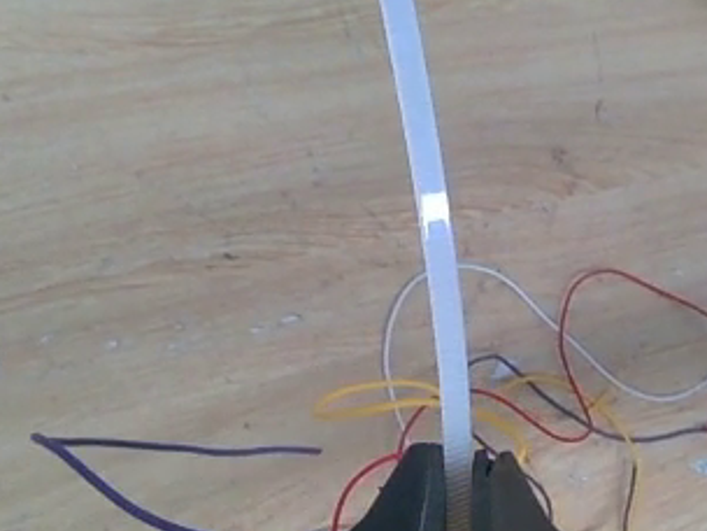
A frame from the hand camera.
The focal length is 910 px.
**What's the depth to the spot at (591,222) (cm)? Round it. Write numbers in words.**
forty-nine centimetres

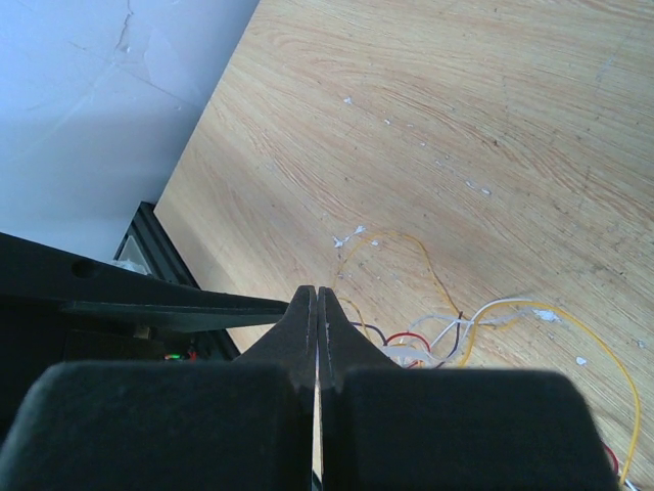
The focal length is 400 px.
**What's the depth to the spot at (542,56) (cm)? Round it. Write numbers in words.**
thirty-two centimetres

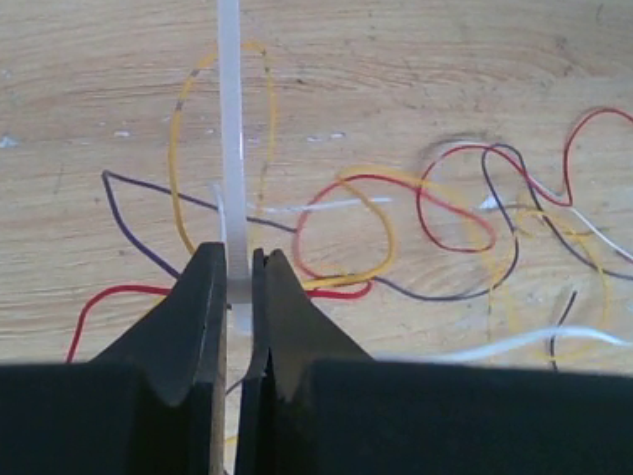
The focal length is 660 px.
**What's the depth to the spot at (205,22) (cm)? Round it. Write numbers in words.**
forty centimetres

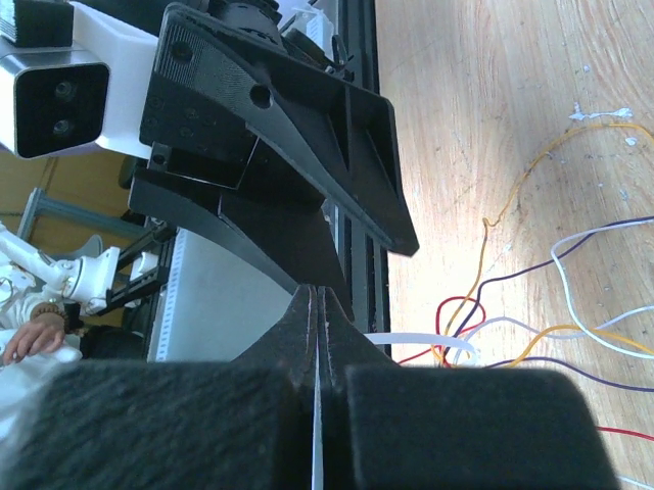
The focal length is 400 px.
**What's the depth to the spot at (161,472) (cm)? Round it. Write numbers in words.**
three centimetres

